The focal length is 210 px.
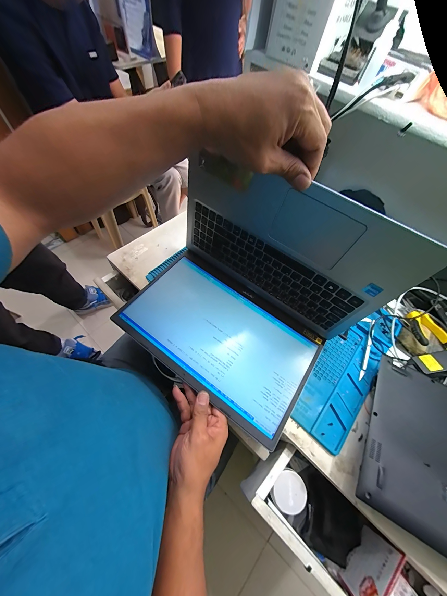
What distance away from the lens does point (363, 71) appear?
13.94 inches

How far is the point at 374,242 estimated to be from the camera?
263mm

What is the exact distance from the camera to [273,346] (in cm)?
39.8

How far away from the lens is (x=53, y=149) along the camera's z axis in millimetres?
222

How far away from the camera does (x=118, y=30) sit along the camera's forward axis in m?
0.975

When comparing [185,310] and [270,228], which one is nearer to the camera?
[270,228]

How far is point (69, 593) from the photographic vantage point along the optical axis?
13.8 centimetres

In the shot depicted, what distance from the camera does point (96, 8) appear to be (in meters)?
1.008

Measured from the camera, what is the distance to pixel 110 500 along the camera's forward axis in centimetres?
20.4

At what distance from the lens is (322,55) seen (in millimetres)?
373

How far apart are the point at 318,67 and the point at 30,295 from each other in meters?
1.475

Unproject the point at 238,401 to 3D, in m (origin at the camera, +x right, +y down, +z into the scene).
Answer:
(0.024, 0.176, 0.344)

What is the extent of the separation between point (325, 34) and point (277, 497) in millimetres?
735

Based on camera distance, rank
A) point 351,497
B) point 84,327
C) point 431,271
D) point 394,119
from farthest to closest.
point 84,327 → point 394,119 → point 351,497 → point 431,271

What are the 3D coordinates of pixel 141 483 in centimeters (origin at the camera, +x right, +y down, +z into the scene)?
(-10.0, 22.6, 24.0)

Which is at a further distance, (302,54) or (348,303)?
(302,54)

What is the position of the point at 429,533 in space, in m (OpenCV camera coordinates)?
(0.255, 0.294, 0.254)

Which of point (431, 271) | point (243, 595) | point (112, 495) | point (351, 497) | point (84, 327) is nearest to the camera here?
point (112, 495)

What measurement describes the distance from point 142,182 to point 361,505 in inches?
21.27

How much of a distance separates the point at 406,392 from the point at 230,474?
0.894 meters

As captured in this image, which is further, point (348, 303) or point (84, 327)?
point (84, 327)

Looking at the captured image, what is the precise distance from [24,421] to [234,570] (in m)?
1.082

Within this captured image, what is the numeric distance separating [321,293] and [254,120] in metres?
0.253
